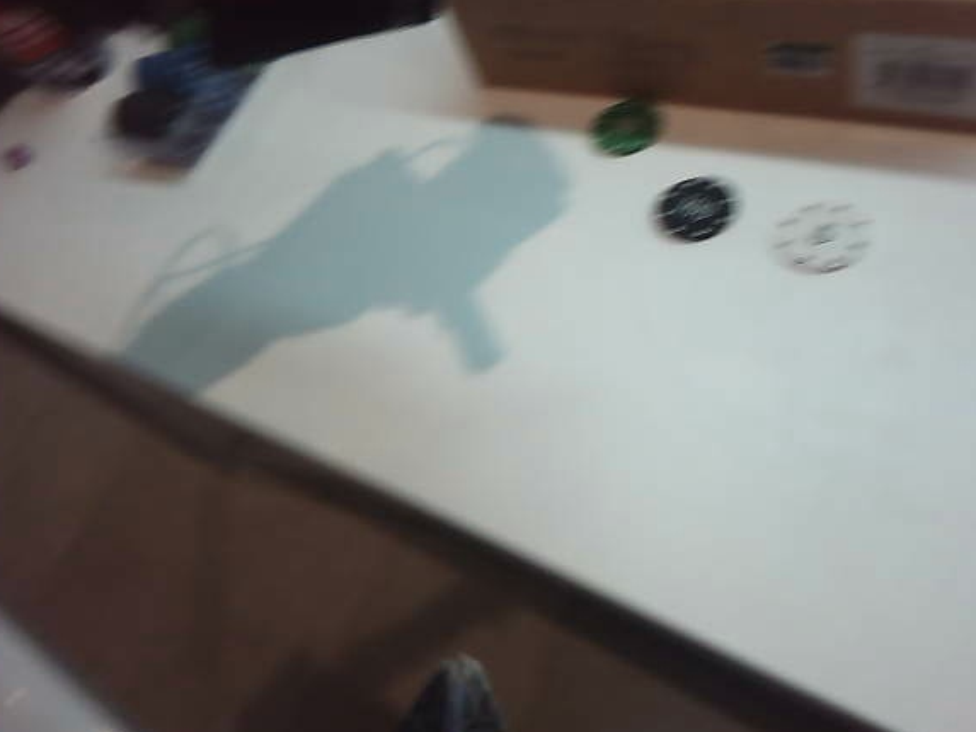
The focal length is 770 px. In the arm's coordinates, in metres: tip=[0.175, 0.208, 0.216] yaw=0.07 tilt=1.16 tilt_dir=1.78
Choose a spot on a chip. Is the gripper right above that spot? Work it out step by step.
Chip: pixel (625, 126)
Going straight down, the gripper lands: below the picture
Gap right in the picture ≈ -0.004 m
Gap up in the picture ≈ 0.318 m
Picture right, in the arm's axes = (cos(yaw), sin(yaw)) = (cos(0.07), sin(0.07)) = (0.998, 0.070)
Picture up, in the arm's axes = (-sin(yaw), cos(yaw)) = (-0.070, 0.998)
Move = gap right × picture right + gap up × picture up = -0.004 × (0.998, 0.070) + 0.318 × (-0.070, 0.998) = (-0.026, 0.317) m
Goal = tip + move = (0.175, 0.208) + (-0.026, 0.317) = (0.149, 0.525) m
Distance to move = √((-0.026)² + 0.317²) = 0.318 m
Lined up (within 0.02 m)? 0.318 ≥ 0.02, so no
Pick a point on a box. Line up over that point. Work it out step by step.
Box: pixel (741, 41)
Going straight down, the gripper lands: below the picture
Gap right in the picture ≈ 0.059 m
Gap up in the picture ≈ 0.310 m
Picture right, in the arm's axes = (cos(yaw), sin(yaw)) = (cos(0.07), sin(0.07)) = (0.998, 0.070)
Picture up, in the arm's axes = (-sin(yaw), cos(yaw)) = (-0.070, 0.998)
Move = gap right × picture right + gap up × picture up = 0.059 × (0.998, 0.070) + 0.310 × (-0.070, 0.998) = (0.037, 0.314) m
Goal = tip + move = (0.175, 0.208) + (0.037, 0.314) = (0.212, 0.522) m
Distance to move = √(0.037² + 0.314²) = 0.316 m
Lined up to begin with (within 0.02 m)? 0.316 ≥ 0.02, so no
